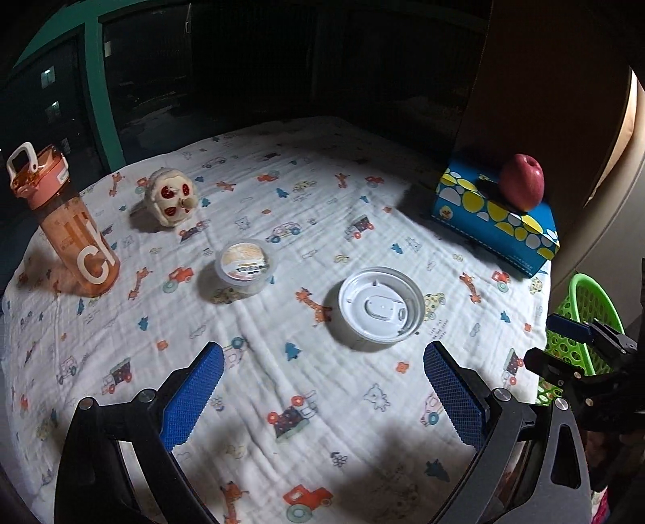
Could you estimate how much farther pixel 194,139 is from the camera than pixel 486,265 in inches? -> ~5.5 in
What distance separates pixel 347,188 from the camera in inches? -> ~16.3 in
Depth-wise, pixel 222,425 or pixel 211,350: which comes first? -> Pixel 211,350
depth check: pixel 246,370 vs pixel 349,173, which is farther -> Pixel 349,173
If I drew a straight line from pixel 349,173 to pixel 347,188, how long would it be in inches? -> ~2.2 in
